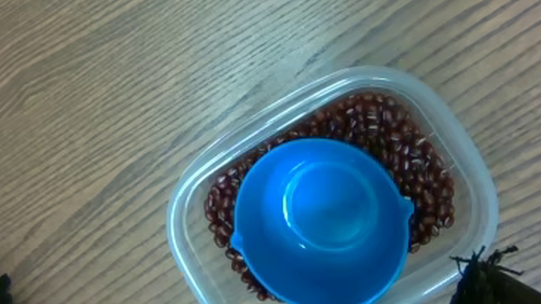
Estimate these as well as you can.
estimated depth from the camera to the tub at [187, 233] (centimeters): 26.4
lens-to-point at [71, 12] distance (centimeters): 32.5
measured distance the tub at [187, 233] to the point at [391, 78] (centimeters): 13.4
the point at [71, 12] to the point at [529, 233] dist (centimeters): 33.5
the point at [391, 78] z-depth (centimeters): 23.8
